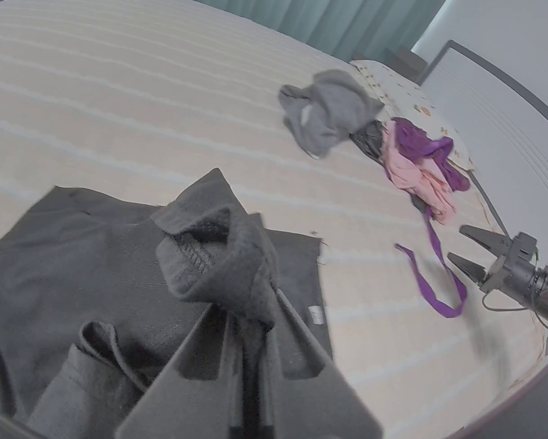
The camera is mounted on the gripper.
the spot at [125, 314] vs the spot at [331, 333], which is further away
the spot at [331, 333]
The spot at [370, 363] is how far from the camera? (Unit: cm)
25.3 cm
which of the spot at [73, 149] and the spot at [415, 189] does the camera see from farther away
the spot at [415, 189]
How far apart are the spot at [385, 195] and the spot at [331, 333] in real space, point to point? (Unit: cm)
31.2 cm
